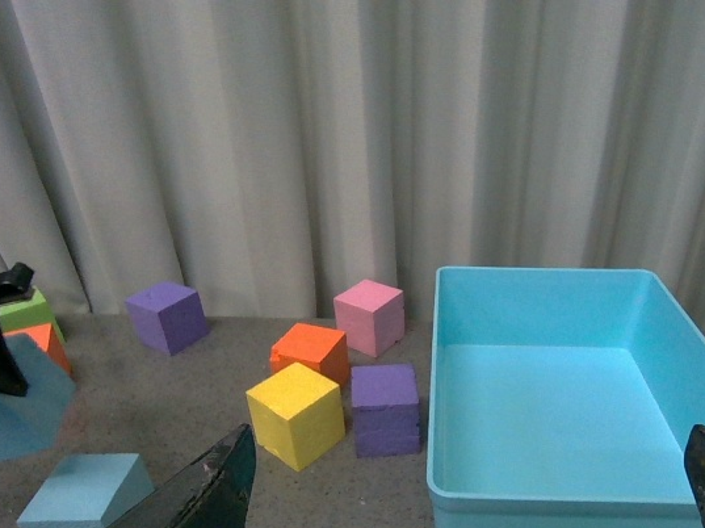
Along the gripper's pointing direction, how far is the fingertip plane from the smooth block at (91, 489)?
About 17.8 cm.
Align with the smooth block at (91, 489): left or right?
Left.
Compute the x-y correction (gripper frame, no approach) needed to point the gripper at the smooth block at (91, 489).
Left 23.7 cm / down 21.3 cm.
